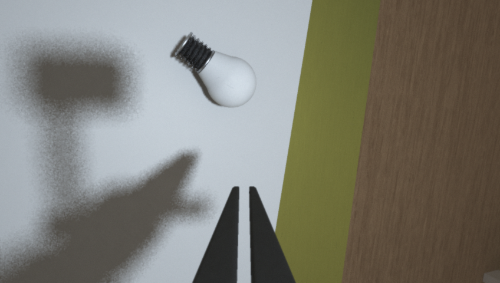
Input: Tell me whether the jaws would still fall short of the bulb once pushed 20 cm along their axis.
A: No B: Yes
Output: A: No
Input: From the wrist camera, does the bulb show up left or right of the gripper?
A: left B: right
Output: A: left
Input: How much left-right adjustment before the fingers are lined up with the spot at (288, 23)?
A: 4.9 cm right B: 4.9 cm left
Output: A: 4.9 cm right
